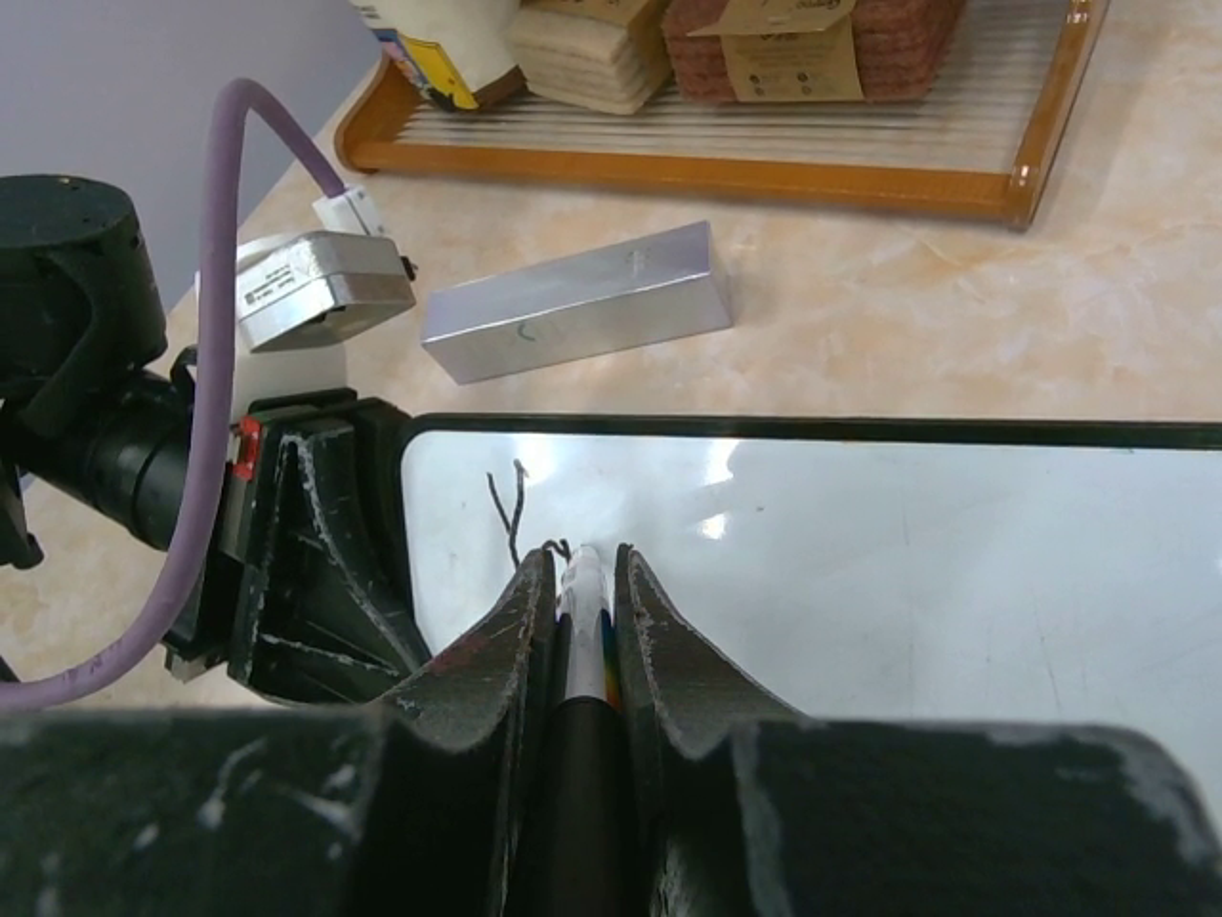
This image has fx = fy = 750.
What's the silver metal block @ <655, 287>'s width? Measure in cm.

5.2 centimetres

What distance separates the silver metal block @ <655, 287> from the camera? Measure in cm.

37.4 centimetres

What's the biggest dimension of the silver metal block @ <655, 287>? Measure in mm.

169 millimetres

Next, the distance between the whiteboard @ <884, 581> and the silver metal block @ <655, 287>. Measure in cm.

22.7 centimetres

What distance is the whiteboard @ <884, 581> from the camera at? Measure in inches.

7.3 inches

